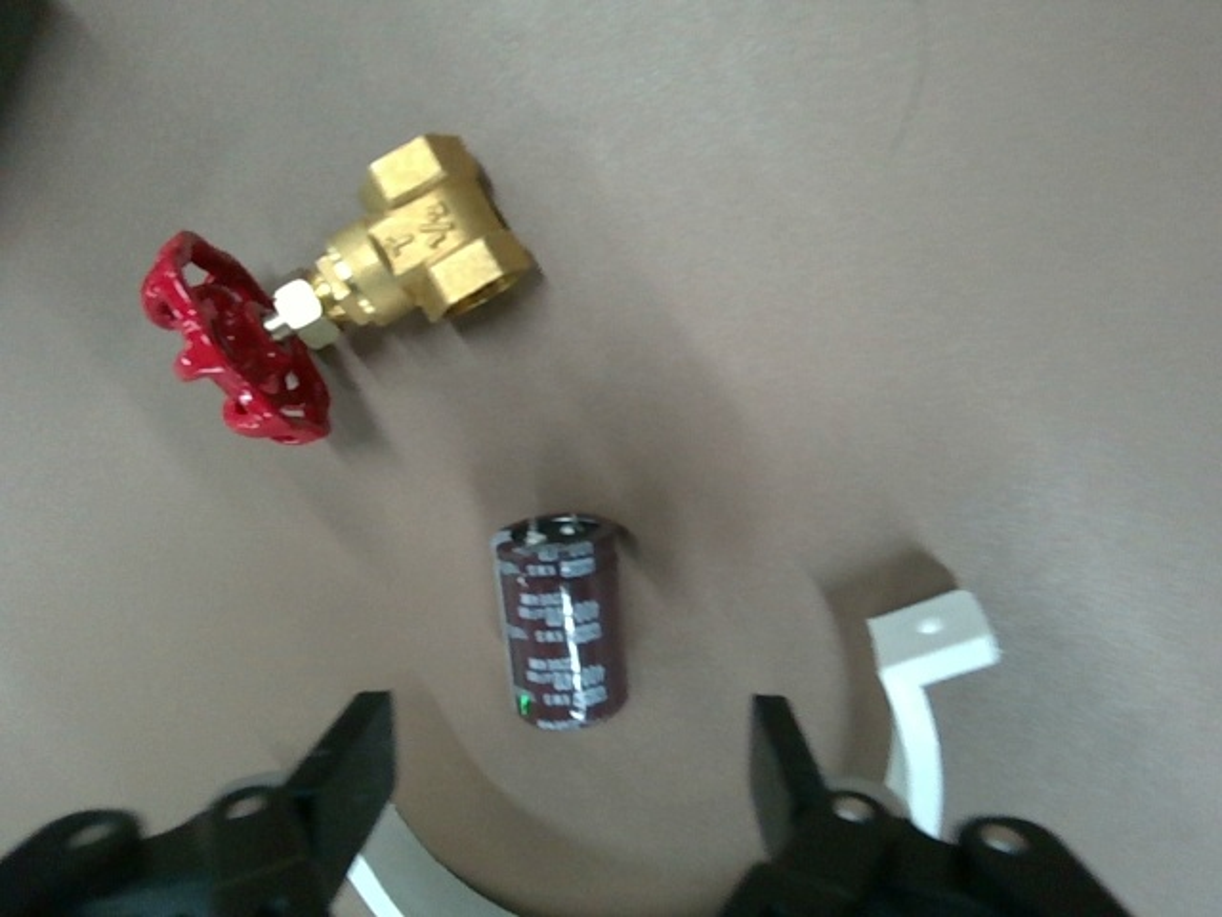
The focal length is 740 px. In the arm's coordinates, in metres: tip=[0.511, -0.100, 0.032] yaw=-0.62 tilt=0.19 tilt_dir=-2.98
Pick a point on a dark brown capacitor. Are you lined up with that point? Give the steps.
Dark brown capacitor: pixel (560, 623)
Where the gripper would land: (581, 715)
Error right in the picture ~ -0.004 m
Error up in the picture ~ 0.023 m
Picture right, in the arm's axes = (cos(yaw), sin(yaw)) = (cos(-0.62), sin(-0.62)) = (0.814, -0.581)
Picture up, in the arm's axes = (-sin(yaw), cos(yaw)) = (0.581, 0.814)
Move = error right * picture right + error up * picture up = -0.004 * (0.814, -0.581) + 0.023 * (0.581, 0.814) = (0.010, 0.021) m
Goal = tip + move = (0.511, -0.100) + (0.010, 0.021) = (0.521, -0.079) m
Length of the move = sqrt(0.010**2 + 0.021**2) = 0.023 m
Lined up (within 0.02 m)? 0.023 >= 0.02, so no
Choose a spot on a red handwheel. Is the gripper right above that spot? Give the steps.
Red handwheel: pixel (237, 342)
Where the gripper would land: (581, 715)
Error right in the picture ~ -0.069 m
Error up in the picture ~ 0.090 m
Picture right, in the arm's axes = (cos(yaw), sin(yaw)) = (cos(-0.62), sin(-0.62)) = (0.814, -0.581)
Picture up, in the arm's axes = (-sin(yaw), cos(yaw)) = (0.581, 0.814)
Move = error right * picture right + error up * picture up = -0.069 * (0.814, -0.581) + 0.090 * (0.581, 0.814) = (-0.004, 0.113) m
Goal = tip + move = (0.511, -0.100) + (-0.004, 0.113) = (0.507, 0.013) m
Length of the move = sqrt((-0.004)**2 + 0.113**2) = 0.113 m
Lined up (within 0.02 m)? 0.113 >= 0.02, so no
